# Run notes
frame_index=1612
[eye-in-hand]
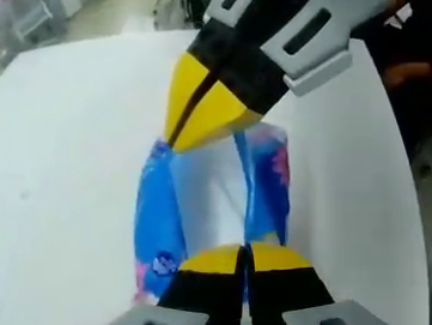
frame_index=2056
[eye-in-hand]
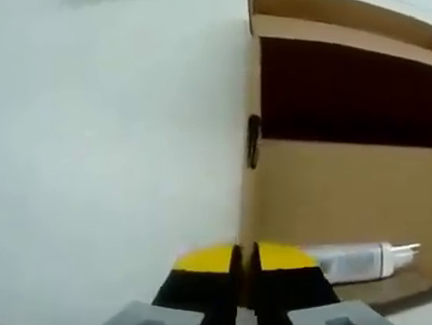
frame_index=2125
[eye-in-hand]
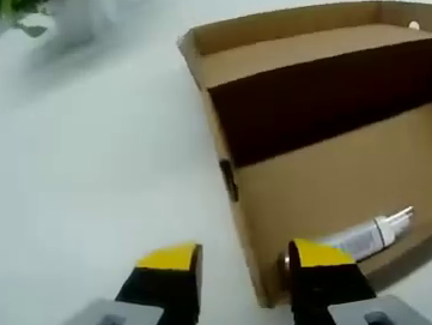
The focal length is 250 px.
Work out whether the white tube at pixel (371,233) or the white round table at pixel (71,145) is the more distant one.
the white round table
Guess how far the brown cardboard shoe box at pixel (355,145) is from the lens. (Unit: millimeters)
around 229 mm
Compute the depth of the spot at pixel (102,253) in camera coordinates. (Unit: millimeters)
around 236 mm
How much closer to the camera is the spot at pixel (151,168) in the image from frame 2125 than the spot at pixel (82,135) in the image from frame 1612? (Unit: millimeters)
134 mm
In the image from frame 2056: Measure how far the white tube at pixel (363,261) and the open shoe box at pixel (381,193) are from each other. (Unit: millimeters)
around 69 mm
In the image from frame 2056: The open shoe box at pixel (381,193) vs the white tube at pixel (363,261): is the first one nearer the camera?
no
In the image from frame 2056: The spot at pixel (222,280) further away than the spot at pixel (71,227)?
no
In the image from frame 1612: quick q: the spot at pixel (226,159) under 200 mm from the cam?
yes
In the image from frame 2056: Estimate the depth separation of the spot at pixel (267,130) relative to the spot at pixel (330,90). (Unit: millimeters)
around 39 mm
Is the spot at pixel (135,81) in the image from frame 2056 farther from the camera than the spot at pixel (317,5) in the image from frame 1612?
yes
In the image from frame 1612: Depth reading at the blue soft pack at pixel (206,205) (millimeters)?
around 133 mm
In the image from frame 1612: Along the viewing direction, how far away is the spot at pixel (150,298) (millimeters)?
around 133 mm
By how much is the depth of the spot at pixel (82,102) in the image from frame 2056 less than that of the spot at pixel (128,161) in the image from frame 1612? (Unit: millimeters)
112 mm
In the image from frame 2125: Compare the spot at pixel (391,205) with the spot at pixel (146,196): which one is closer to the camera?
the spot at pixel (391,205)
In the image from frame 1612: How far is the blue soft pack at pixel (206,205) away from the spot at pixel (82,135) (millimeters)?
around 363 mm
